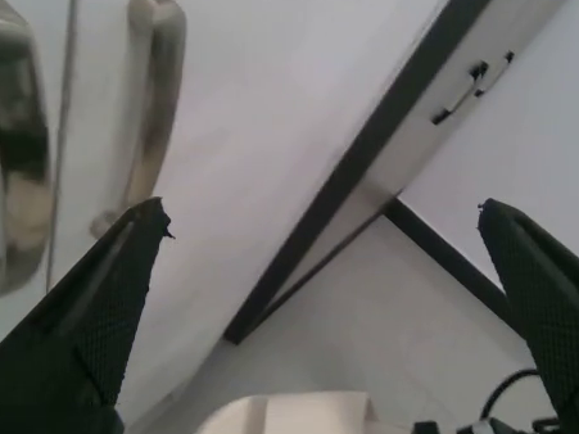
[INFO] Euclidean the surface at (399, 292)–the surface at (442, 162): 16.2 in
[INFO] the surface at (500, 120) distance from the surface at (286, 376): 34.0 in
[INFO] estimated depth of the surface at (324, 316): 43.9 in
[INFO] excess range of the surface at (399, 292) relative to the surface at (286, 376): 12.4 in
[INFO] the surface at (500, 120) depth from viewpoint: 44.3 in
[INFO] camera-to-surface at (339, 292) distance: 46.2 in
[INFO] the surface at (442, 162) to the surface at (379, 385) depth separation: 9.4 in
